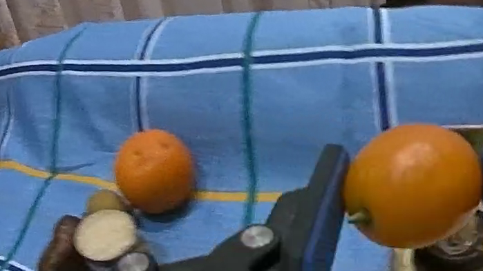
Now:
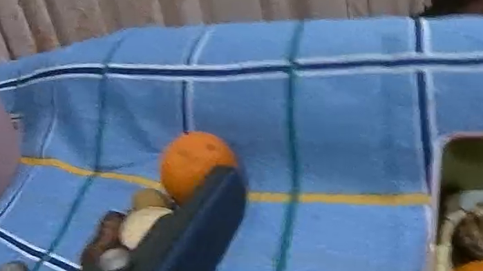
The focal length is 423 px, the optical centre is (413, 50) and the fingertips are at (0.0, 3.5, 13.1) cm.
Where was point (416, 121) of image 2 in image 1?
[376, 113]
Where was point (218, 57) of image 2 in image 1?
[172, 51]
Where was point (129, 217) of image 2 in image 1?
[85, 221]
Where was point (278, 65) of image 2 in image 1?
[233, 58]
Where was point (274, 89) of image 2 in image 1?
[230, 83]
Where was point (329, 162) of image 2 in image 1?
[287, 158]
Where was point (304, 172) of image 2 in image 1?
[261, 169]
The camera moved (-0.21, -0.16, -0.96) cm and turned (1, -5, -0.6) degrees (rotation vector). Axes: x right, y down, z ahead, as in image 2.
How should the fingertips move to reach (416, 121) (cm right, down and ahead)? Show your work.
In image 1: (376, 113)
Lens distortion: small
Corrected for the turn = (376, 113) rotated by (-1, 5, 0.6) degrees = (412, 120)
Shift in x = 412 - 416 = -4 px, too small to triangulate
Estimated depth ≈ 23.6 cm
Right of the camera = (x - centre x) * depth / focal length = (416 - 413) * 23.6 / 423 = 0.2 cm
Down from the camera = (y - centre y) * depth / focal length = (121 - 50) * 23.6 / 423 = 4.0 cm
From the fingertips = (right, down, depth) - fingertips = (0.2, 4.0, 23.6) - (0.0, 3.5, 13.1) = (0.2, 0.5, 10.5) cm
Would the fingertips close on that exact spot? no
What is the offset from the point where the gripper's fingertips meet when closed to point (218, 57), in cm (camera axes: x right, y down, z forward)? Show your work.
In image 1: (172, 51)
Lens distortion: too large to triangulate
Estimated depth ≈ 26.0 cm
Right of the camera ≈ -12.9 cm
Down from the camera ≈ 0.5 cm
From the fingertips = (right, down, depth) - fingertips = (-12.9, 0.5, 26.0) - (0.0, 3.5, 13.1) = (-12.9, -3.0, 12.9) cm
Would the fingertips close on that exact spot? no
